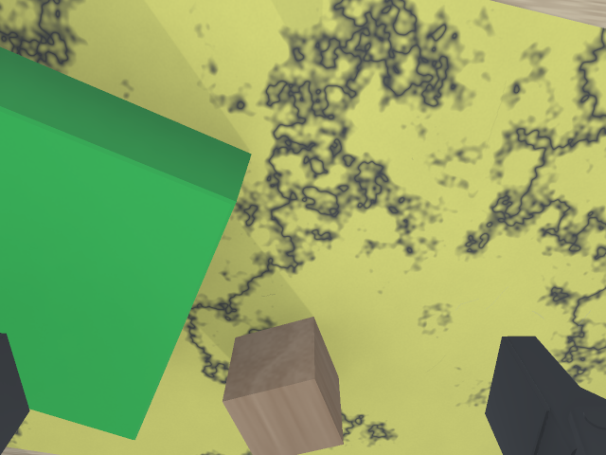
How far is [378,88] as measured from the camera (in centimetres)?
14.1

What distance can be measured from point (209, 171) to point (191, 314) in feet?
0.235

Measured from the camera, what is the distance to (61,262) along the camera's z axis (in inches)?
4.93

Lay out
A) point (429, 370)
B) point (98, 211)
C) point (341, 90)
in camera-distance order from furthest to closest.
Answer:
1. point (429, 370)
2. point (341, 90)
3. point (98, 211)

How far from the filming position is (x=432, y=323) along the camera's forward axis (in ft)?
0.587

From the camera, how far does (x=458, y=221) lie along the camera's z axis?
6.29 inches

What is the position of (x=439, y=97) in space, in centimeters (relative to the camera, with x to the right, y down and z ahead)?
(4.0, -3.8, 14.1)

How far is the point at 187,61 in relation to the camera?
0.138m

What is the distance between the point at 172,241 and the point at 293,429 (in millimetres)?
80

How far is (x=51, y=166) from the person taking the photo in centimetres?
11.3

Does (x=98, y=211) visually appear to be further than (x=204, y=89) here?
No

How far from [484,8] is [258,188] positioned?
8.1 centimetres

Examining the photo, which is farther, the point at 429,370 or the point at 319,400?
the point at 429,370

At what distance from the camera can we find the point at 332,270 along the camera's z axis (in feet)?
0.554

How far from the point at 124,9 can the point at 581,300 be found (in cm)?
17.5

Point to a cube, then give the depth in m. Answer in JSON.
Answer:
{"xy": [284, 391], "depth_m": 0.153}

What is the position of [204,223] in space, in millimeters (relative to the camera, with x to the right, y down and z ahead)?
(-24, -1, 120)

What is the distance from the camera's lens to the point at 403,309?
0.578 ft
